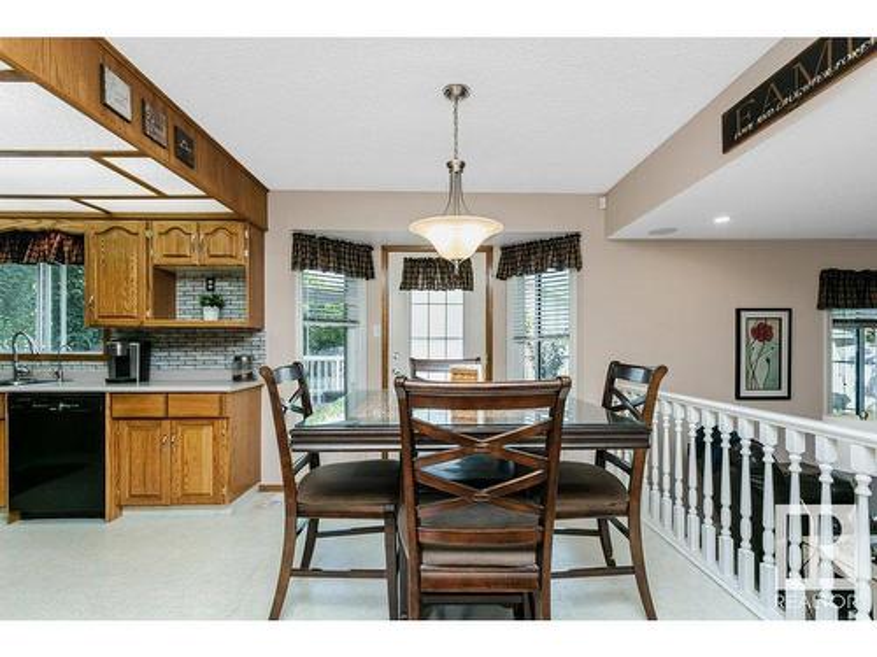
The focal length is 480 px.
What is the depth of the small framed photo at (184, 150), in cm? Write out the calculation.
Endpoints: (176, 126), (193, 169)
Physical span ≈ 24.1 cm
Span in the image = √((193 - 176)² + (169 - 126)²) = 46 px
Distance from the camera = focal length × physical span / span in the image = 480 × 24.1 / 46 = 251.5 cm
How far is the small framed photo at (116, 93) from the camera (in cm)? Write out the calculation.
Endpoints: (101, 64), (131, 121)
Physical span ≈ 25.9 cm
Span in the image = √((131 - 101)² + (121 - 64)²) = 64 px
Distance from the camera = focal length × physical span / span in the image = 480 × 25.9 / 64 = 194.2 cm
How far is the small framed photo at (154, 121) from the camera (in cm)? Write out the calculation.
Endpoints: (142, 101), (165, 148)
Physical span ≈ 24.4 cm
Span in the image = √((165 - 142)² + (148 - 101)²) = 52 px
Distance from the camera = focal length × physical span / span in the image = 480 × 24.4 / 52 = 225.2 cm
